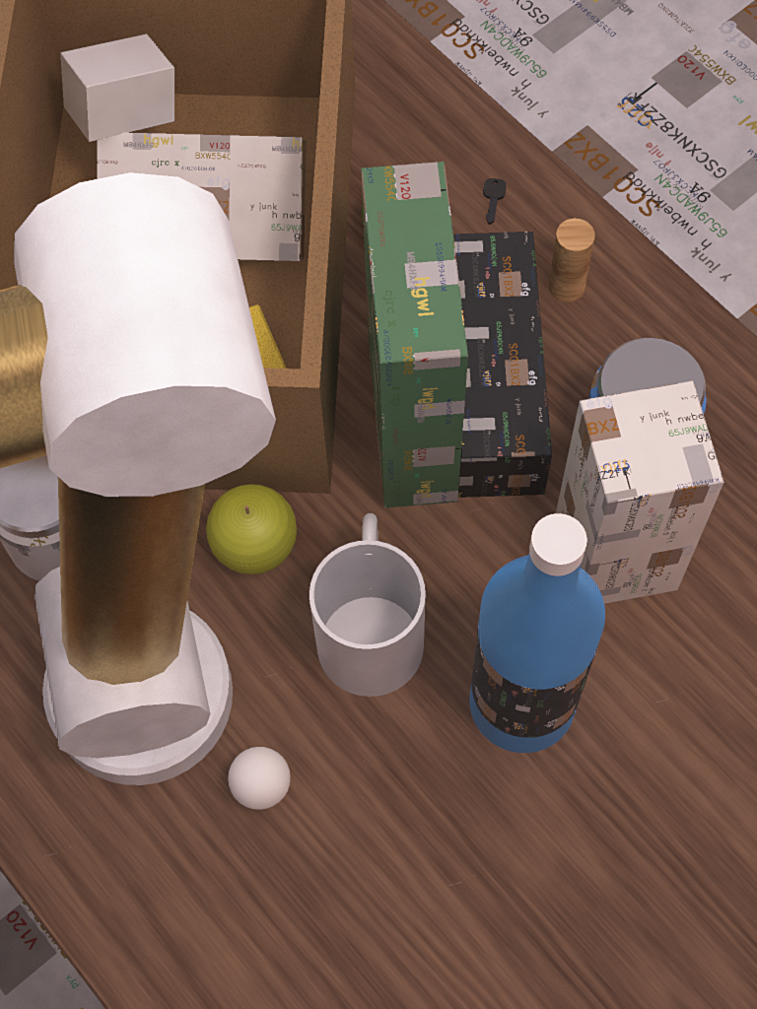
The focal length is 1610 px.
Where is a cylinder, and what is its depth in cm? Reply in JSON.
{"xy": [571, 259], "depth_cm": 123.2}
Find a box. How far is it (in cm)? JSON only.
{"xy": [117, 87], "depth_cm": 122.7}
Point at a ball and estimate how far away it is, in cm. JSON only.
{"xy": [259, 777], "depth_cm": 109.2}
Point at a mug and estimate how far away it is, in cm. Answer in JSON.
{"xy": [369, 612], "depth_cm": 118.0}
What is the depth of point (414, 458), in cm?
114.2
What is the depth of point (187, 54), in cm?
132.6
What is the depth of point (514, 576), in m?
0.953
